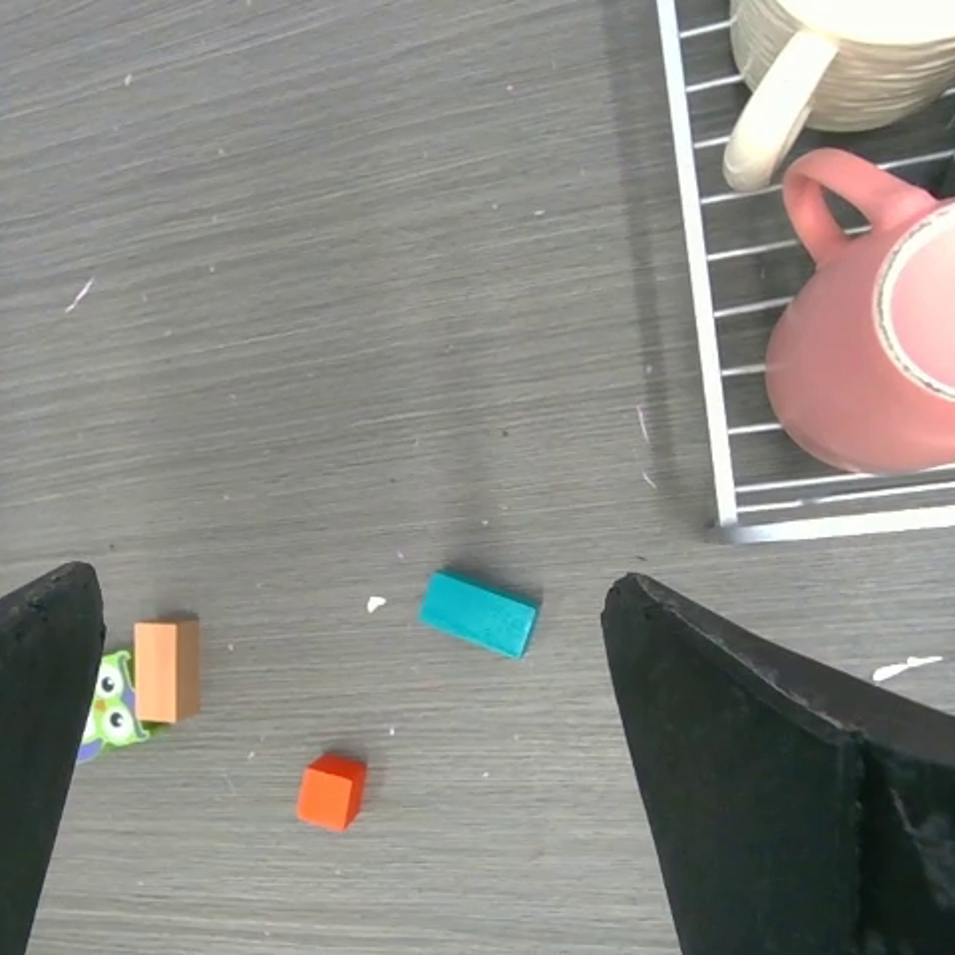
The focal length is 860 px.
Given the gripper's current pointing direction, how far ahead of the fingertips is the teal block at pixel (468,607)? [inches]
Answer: Approximately 5.0 inches.
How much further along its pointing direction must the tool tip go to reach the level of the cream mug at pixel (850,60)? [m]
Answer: 0.194 metres more.
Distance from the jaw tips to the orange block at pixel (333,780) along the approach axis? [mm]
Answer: 73 millimetres along the approach axis.
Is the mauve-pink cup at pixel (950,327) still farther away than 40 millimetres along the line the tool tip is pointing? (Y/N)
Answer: Y
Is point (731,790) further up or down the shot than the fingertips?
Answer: In the shot, point (731,790) appears further down.
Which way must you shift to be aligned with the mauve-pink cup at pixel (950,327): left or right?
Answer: For the mauve-pink cup at pixel (950,327), it's right.
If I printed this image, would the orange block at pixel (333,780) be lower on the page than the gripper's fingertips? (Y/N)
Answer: Y.
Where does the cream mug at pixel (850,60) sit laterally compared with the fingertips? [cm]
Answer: 15.6 centimetres to the right or so.
